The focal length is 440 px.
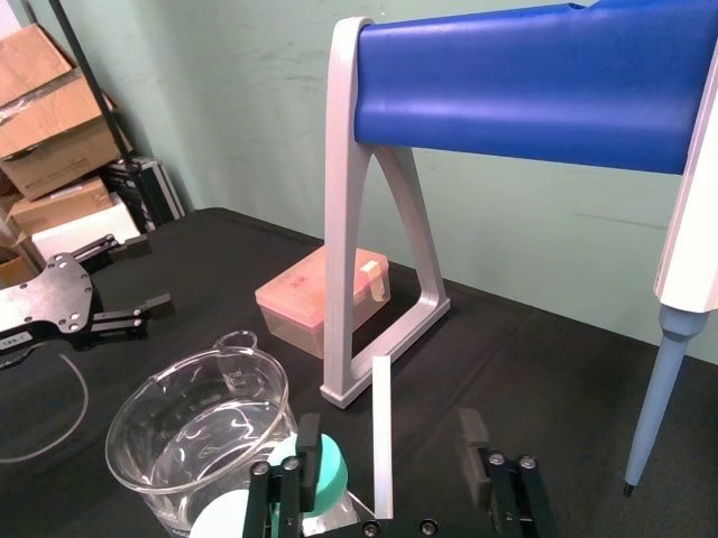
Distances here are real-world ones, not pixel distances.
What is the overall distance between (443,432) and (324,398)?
0.336 ft

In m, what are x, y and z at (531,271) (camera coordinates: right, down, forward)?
(0.282, -0.007, 0.740)

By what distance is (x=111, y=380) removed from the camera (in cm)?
43.8

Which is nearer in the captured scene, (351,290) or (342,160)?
(342,160)

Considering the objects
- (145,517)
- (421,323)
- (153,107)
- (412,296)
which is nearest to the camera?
(145,517)

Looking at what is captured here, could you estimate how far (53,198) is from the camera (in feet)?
4.691

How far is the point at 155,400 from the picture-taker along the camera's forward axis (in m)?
0.255

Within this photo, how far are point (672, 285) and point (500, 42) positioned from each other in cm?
13.7

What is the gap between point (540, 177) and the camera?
64.2 cm

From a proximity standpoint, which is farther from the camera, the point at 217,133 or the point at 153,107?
the point at 153,107

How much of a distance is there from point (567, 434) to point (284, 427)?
21.1 centimetres

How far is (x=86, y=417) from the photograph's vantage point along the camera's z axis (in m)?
0.400

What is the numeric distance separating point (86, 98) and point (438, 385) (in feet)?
5.179

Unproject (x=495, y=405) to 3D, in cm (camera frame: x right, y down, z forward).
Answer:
(10.4, 10.1, 34.6)

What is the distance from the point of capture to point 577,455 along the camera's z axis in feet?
0.987

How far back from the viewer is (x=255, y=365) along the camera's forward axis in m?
0.267

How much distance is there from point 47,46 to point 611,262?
167.9 centimetres

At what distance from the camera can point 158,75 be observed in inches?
49.95

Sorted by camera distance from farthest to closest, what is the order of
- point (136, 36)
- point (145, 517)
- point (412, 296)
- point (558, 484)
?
point (136, 36) > point (412, 296) > point (145, 517) > point (558, 484)

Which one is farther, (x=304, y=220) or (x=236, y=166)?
(x=236, y=166)

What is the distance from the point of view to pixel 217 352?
26.8cm

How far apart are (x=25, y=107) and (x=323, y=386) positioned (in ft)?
5.027

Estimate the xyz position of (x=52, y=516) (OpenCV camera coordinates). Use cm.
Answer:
(-22.9, 17.7, 32.2)
